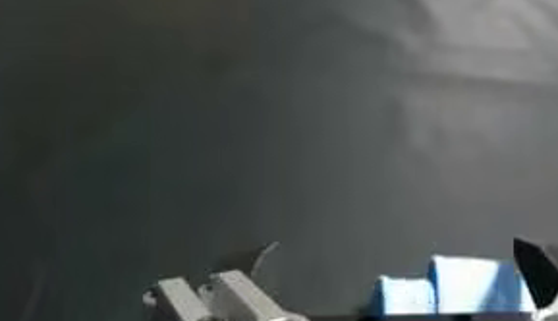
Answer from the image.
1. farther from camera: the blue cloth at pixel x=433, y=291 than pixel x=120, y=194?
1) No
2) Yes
1
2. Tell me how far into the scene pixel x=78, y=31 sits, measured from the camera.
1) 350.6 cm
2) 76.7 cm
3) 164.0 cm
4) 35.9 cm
4
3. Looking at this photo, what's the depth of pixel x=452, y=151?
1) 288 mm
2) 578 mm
1
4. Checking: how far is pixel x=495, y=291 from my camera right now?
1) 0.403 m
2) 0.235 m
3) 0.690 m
2
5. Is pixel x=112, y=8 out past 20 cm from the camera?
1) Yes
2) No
1
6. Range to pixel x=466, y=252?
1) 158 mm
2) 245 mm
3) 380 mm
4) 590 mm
2
